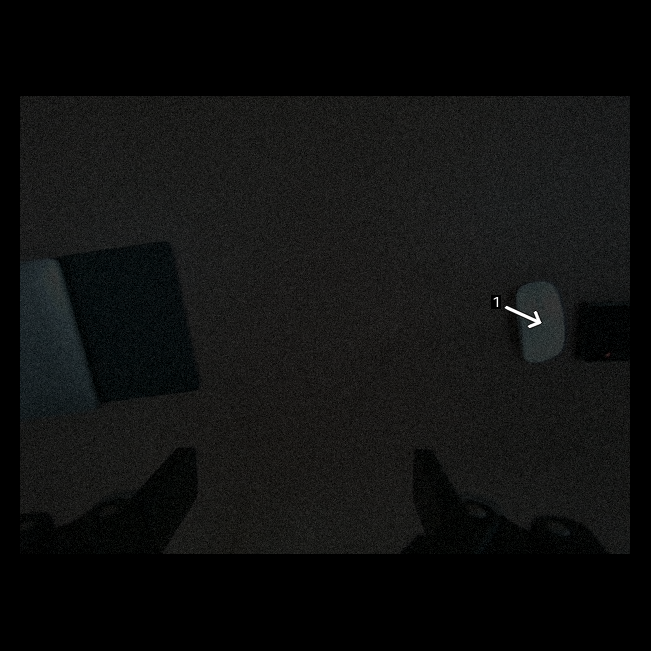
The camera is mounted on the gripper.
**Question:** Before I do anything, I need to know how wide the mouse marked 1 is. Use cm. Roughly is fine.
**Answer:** The mouse marked 1: about 6 centimetres.

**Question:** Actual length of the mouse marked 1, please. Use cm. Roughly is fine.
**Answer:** 11 centimetres or so.

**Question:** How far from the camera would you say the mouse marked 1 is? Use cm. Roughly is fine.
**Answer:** Roughly 48 centimetres.

